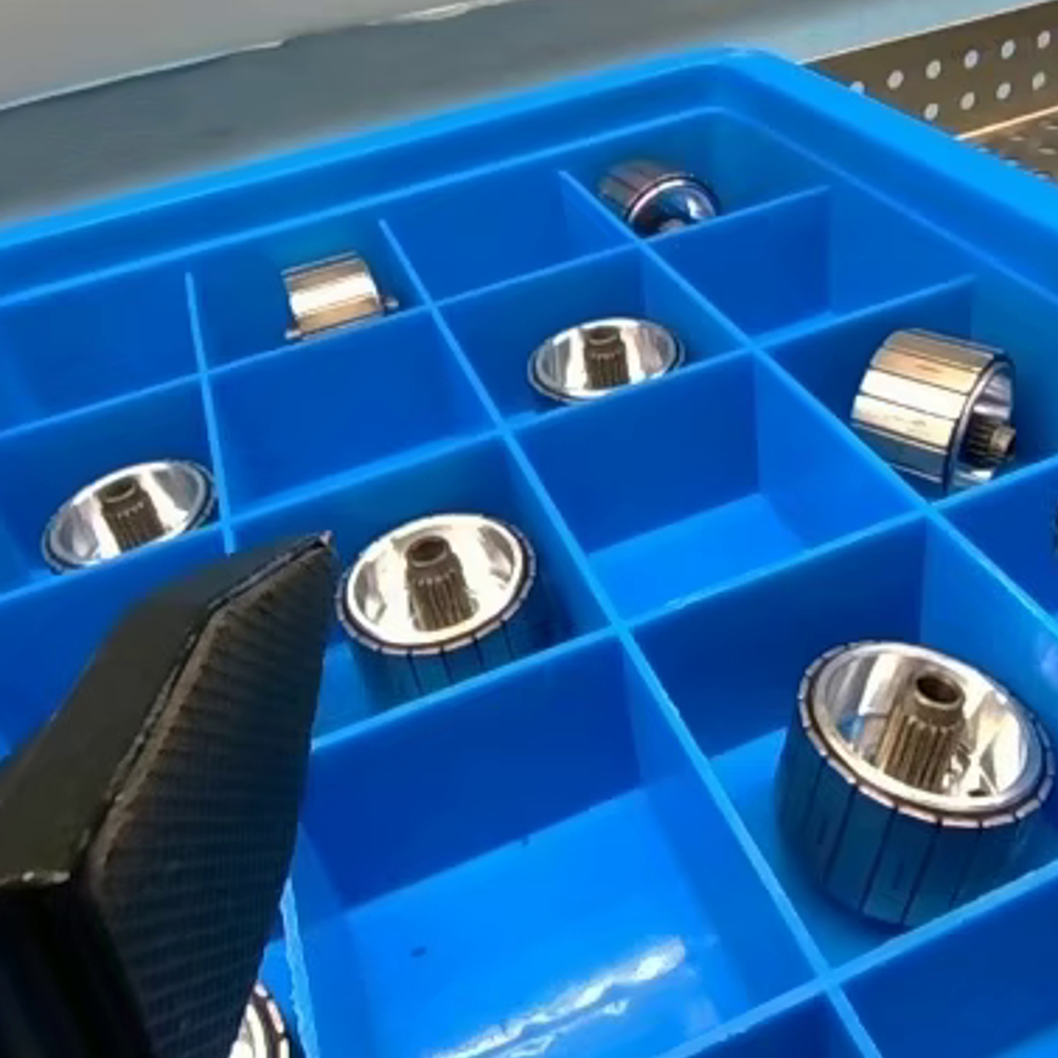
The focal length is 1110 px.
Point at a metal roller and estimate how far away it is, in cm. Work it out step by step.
Position in the image: (916, 773)
Edge pixels: (845, 903), (961, 663)
Apparent size = sqrt((961 - 845)^2 + (903 - 663)^2) = 267 px
Physical size ≈ 4.0 cm
Depth = focal length * physical size / apparent size = 1110 * 4.0 / 267 = 16.6 cm
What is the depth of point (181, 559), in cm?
19.6
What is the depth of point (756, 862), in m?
0.140
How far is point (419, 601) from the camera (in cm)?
19.2
